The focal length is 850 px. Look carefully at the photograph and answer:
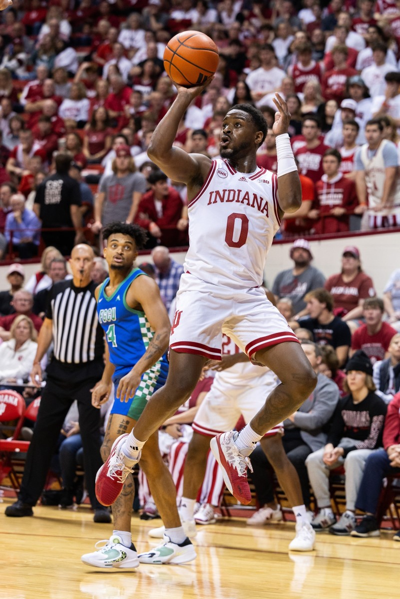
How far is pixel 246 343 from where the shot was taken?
4777 millimetres

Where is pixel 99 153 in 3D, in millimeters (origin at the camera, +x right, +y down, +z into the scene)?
(-1818, -2636, 15406)

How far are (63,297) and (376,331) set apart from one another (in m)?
3.56

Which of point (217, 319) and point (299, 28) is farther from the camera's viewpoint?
point (299, 28)

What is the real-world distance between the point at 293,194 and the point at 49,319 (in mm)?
3711

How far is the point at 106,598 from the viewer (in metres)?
4.36

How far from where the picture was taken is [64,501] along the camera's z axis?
8312 millimetres

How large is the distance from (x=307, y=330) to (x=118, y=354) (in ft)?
10.5

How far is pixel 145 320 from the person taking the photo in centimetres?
573

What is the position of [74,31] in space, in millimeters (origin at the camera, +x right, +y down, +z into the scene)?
(-2992, -6408, 20312)

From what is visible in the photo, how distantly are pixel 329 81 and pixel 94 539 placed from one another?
32.2ft

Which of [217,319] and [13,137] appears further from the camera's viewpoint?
[13,137]

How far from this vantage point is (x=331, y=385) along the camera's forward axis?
804 centimetres

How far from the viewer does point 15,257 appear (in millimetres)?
14008

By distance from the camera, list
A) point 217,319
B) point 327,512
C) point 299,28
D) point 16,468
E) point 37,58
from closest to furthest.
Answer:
point 217,319, point 327,512, point 16,468, point 299,28, point 37,58

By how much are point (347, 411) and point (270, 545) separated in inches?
66.3

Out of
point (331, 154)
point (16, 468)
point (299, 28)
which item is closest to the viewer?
point (16, 468)

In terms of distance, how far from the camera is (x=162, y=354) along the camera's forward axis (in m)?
5.41

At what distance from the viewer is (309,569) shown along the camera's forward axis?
18.3ft

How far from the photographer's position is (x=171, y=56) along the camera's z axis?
4.86m

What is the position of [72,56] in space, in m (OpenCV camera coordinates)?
(-2.89, -5.50, 19.23)

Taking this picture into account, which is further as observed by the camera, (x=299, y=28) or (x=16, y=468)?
(x=299, y=28)

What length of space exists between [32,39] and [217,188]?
17.1 meters
